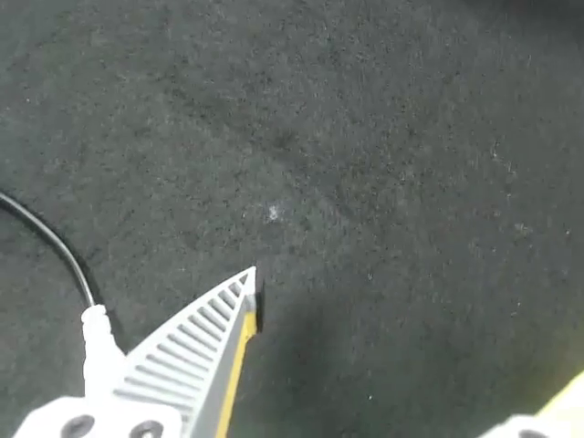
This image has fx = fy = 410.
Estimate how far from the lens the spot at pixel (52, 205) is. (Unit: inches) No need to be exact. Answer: about 7 in
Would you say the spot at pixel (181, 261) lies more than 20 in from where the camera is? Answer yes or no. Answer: no
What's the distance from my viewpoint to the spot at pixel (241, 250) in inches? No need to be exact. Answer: about 7 in
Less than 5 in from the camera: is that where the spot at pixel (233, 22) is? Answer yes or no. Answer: no
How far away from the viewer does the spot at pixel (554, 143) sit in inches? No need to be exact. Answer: about 9 in
